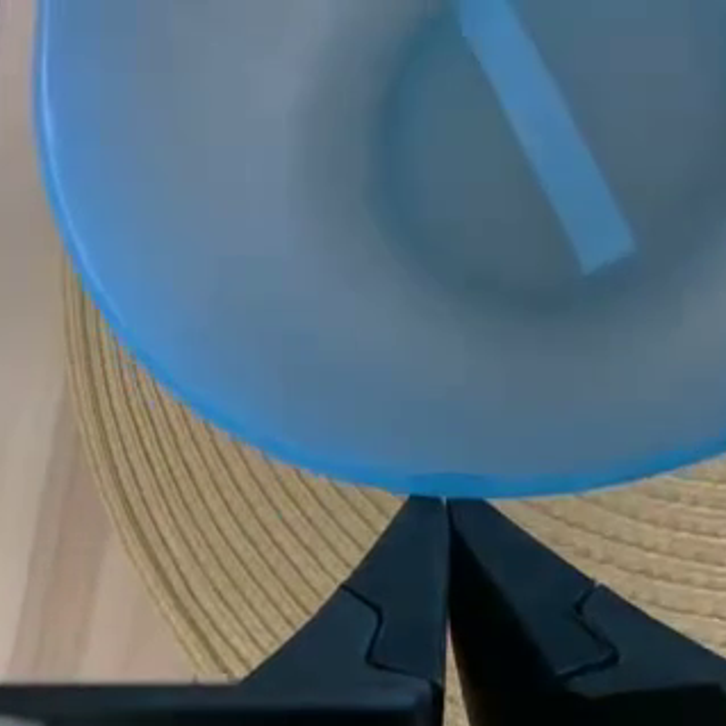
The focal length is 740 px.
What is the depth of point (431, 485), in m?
0.11
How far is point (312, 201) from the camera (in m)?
0.17
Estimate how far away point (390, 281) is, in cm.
16.1
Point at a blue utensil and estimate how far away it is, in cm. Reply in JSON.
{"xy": [540, 126], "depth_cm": 16.6}
